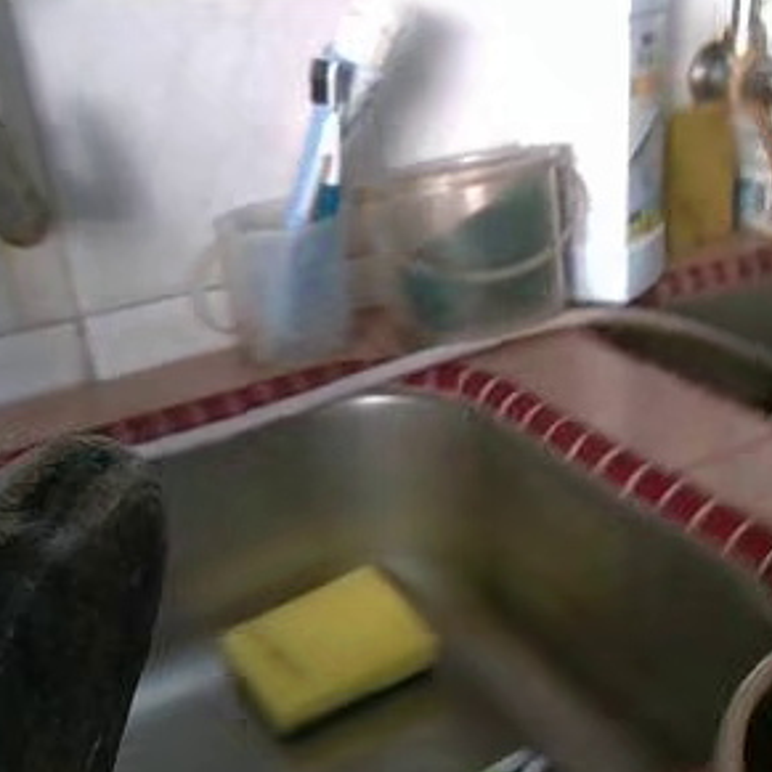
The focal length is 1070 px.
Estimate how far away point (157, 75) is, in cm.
54.5
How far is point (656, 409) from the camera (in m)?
0.496
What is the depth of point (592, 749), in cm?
49.4
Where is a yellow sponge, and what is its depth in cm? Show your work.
Location: (348, 640)
Edge pixels: (246, 688), (411, 609)
Size in pixels = sqrt((411 - 246)^2 + (688 - 609)^2) = 183 px
True size ≈ 9.5 cm
Depth = focal length * true size / size in pixels = 1070 * 9.5 / 183 = 55.5 cm
